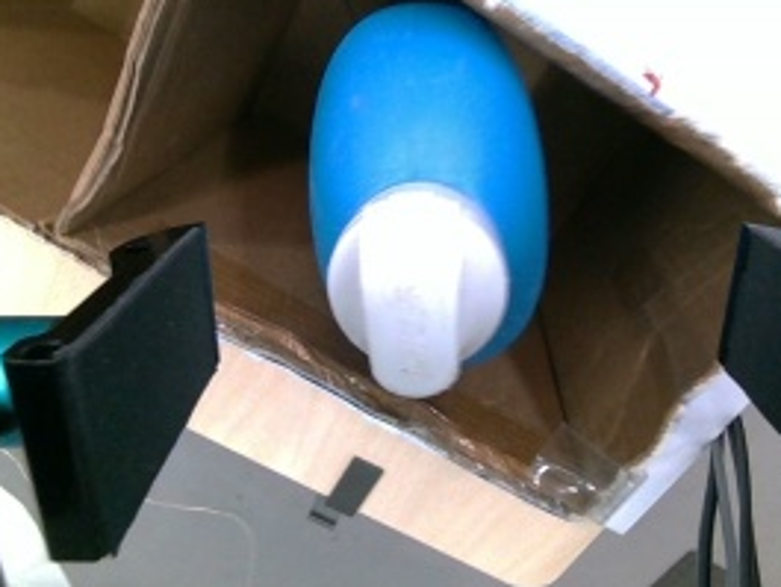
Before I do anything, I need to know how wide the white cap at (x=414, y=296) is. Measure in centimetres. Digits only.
3.2
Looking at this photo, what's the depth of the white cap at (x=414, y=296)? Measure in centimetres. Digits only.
10.8
